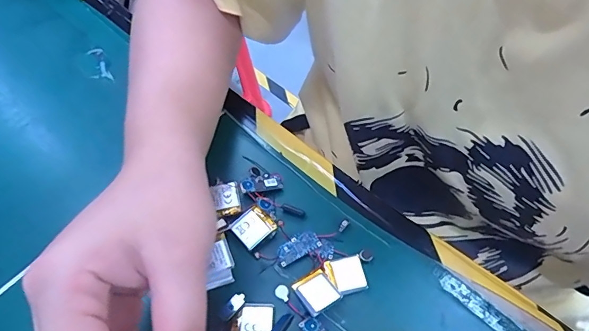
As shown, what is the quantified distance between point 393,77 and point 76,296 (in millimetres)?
202

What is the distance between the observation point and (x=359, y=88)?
0.880 feet

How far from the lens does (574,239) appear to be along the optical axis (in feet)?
0.782

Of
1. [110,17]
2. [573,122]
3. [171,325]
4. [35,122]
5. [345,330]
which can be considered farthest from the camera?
[110,17]

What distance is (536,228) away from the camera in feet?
0.811

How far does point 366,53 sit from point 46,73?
0.261 meters

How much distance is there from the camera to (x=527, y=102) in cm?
21.9

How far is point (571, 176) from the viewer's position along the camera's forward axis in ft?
0.697

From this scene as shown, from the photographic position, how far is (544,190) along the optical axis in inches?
8.89

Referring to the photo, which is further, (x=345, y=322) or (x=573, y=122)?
(x=345, y=322)

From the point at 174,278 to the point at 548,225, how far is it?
207 mm

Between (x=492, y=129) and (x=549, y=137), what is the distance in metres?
0.031

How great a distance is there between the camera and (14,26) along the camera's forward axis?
370 millimetres

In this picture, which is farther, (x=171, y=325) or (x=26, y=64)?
(x=26, y=64)

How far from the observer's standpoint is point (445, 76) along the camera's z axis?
243mm

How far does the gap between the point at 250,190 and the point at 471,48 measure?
0.157 meters

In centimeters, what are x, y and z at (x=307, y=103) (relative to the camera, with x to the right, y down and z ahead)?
(1.3, -6.1, 41.8)

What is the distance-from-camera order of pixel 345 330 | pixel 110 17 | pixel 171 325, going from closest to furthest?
pixel 171 325 < pixel 345 330 < pixel 110 17

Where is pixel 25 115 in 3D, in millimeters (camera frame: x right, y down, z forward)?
(-208, -39, 325)

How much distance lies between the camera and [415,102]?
264 mm

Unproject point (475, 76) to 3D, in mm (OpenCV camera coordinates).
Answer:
(100, -49, 233)

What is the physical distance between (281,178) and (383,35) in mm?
113

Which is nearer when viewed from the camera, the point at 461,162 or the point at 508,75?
the point at 508,75
